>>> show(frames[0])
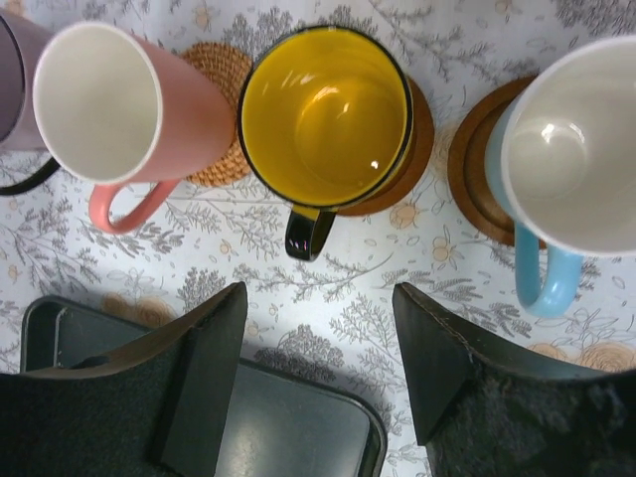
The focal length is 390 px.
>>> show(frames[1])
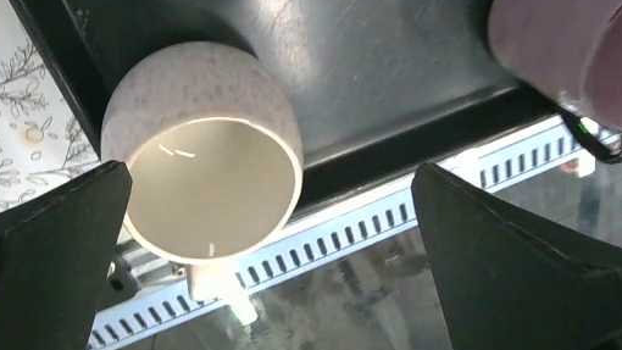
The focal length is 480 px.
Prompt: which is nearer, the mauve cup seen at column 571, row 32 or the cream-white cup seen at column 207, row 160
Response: The mauve cup.

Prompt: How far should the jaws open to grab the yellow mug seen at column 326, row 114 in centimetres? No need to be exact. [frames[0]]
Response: 9 cm.

